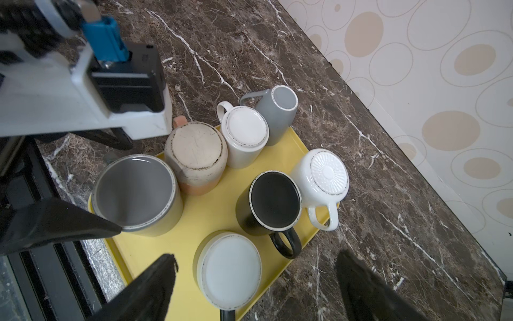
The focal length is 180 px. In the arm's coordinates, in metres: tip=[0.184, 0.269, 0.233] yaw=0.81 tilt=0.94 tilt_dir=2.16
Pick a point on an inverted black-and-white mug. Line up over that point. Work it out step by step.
Inverted black-and-white mug: at (230, 266)
Going straight down, the gripper lands at: (222, 255)
Gap right in the picture ≈ 0.009 m
Gap up in the picture ≈ -0.011 m
Picture right, in the arm's axes = (cos(yaw), sin(yaw)) = (cos(0.81), sin(0.81)) = (0.689, 0.724)
Picture up, in the arm's axes = (-sin(yaw), cos(yaw)) = (-0.724, 0.689)
Move = gap right × picture right + gap up × picture up = 0.009 × (0.689, 0.724) + (-0.011) × (-0.724, 0.689) = (0.014, -0.001) m
New position = tip + move = (0.184, 0.269) + (0.014, -0.001) = (0.198, 0.268) m
Distance to move = √(0.014² + (-0.001)²) = 0.014 m
Already lined up (within 0.02 m)? 0.014 < 0.02, so yes
